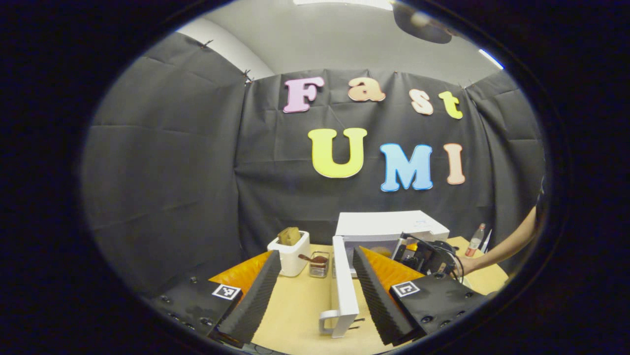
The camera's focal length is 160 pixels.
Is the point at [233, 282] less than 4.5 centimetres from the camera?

No

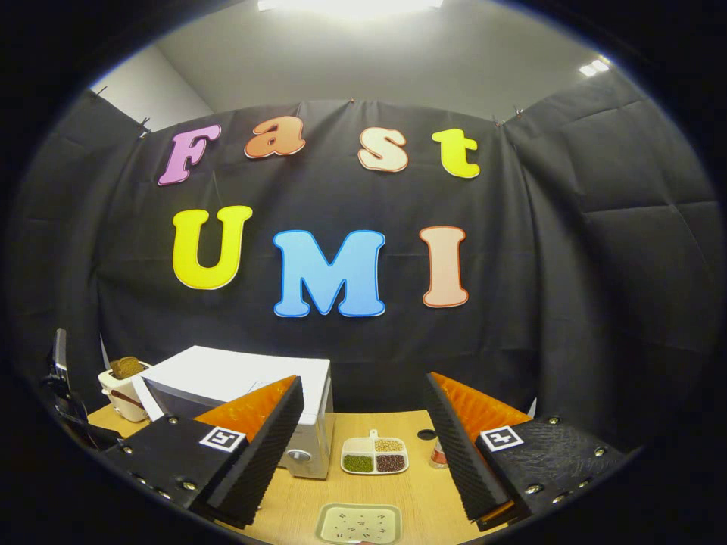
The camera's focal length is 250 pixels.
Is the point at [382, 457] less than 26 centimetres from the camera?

No

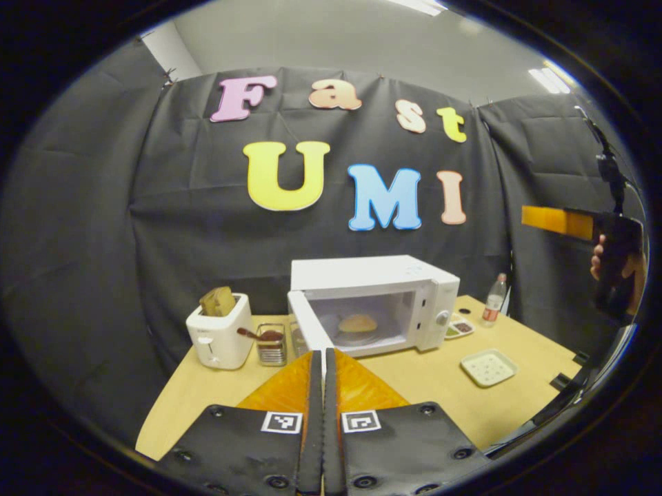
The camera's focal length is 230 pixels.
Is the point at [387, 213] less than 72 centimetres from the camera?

No

